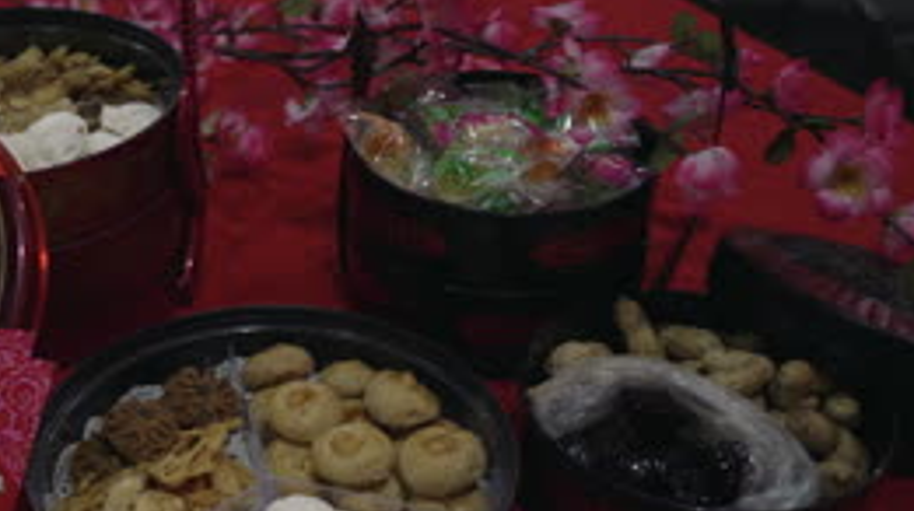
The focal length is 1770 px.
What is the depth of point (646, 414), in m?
0.766
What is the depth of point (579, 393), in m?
0.770
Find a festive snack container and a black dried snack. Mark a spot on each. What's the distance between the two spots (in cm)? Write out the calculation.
Festive snack container: at (89, 194), depth ~ 83.0 cm
Black dried snack: at (663, 453), depth ~ 75.0 cm
Offset across the image ~ 27.3 cm
Depth offset = 83.0 - 75.0 = 8.0 cm
Total distance = sqrt(offset across the image**2 + depth offset**2) = sqrt(27.3**2 + 8.0**2) = 28.4 cm
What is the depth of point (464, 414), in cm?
80.2
